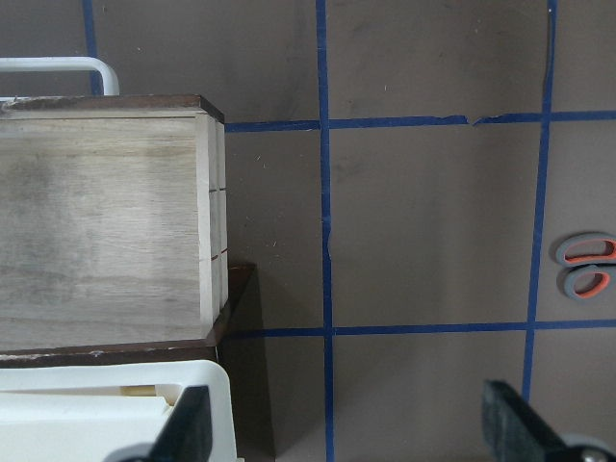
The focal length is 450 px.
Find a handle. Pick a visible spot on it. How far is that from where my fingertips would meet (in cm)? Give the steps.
Where the fingertips would meet: at (343, 393), depth ≈ 16.0 cm
Handle: at (591, 238), depth ≈ 50.0 cm
Forward = object depth − fingertip depth = 50.0 − 16.0 = 34.0 cm
Right of the fingertips ≈ 30.4 cm
Down from the fingertips ≈ -5.2 cm
Distance = √(forward² + right² + down²) = √(34.0² + 30.4² + (-5.2)²) = 45.9 cm
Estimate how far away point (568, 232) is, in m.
0.503
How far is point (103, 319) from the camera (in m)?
0.388
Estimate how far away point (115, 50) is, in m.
0.468
